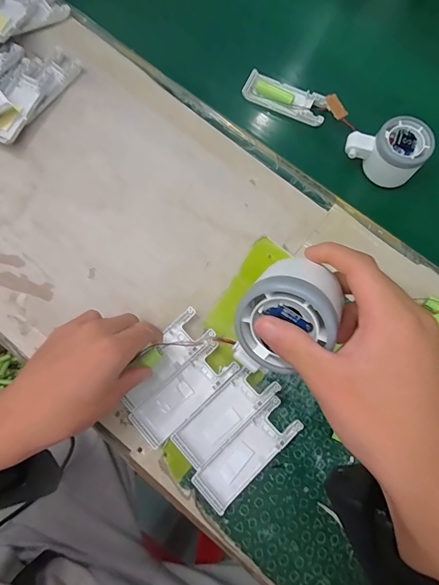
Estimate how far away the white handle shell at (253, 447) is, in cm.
33.0
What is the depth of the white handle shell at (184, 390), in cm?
34.2
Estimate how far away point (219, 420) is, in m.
0.34
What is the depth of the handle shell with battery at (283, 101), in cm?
45.1
